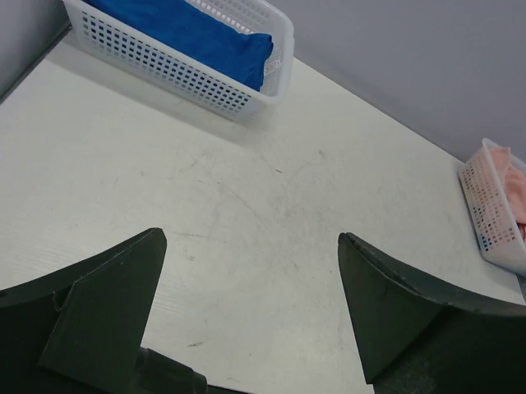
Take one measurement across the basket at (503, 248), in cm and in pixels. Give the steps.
Physical span ~ 30.6 cm
Edge pixels: (477, 152), (507, 268)
Span in pixels = sqrt((507 - 477)**2 + (268 - 152)**2) = 120 px
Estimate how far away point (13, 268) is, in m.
0.33
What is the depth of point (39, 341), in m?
0.07
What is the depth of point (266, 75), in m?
0.58
